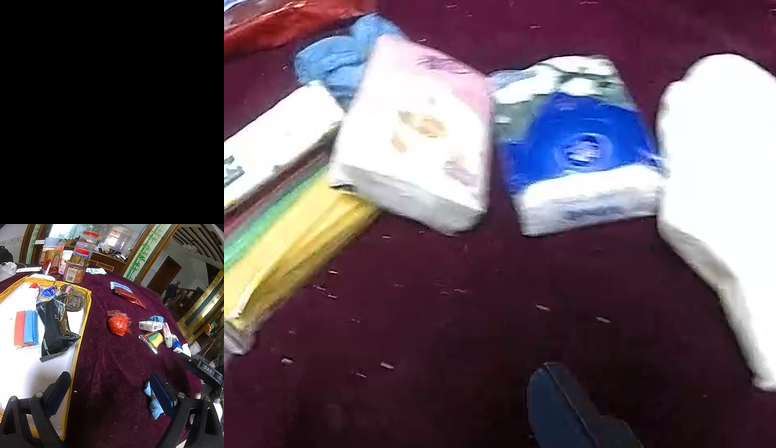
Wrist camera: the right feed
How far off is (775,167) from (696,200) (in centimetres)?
3.1

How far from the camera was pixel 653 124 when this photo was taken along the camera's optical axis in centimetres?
20.8

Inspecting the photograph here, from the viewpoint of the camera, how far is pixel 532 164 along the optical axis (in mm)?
172

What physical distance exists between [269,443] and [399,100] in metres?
0.134

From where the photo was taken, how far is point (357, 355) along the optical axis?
0.537ft

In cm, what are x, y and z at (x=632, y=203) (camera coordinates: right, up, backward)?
(4.7, 0.7, -17.2)

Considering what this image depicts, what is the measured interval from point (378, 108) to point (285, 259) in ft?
0.221

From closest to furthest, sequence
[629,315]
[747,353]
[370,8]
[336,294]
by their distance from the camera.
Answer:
[747,353] < [629,315] < [336,294] < [370,8]

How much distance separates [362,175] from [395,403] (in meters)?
0.077

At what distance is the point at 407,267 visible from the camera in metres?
0.184

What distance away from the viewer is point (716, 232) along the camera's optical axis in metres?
0.141

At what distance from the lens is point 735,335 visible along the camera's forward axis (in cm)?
14.5

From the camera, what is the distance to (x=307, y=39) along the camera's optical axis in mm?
323

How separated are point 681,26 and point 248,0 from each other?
33.2 centimetres

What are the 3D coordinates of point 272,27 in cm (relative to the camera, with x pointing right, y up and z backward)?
(-15.9, 14.6, -31.7)

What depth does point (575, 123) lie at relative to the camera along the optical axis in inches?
7.01

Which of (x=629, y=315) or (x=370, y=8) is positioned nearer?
(x=629, y=315)

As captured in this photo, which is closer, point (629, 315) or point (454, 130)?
point (629, 315)

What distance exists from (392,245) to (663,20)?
7.58 inches

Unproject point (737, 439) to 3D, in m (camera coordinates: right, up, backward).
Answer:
(0.074, -0.060, -0.126)

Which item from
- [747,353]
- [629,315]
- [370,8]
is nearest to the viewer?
[747,353]

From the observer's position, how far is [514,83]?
19.8 centimetres

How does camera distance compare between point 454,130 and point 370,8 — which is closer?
point 454,130
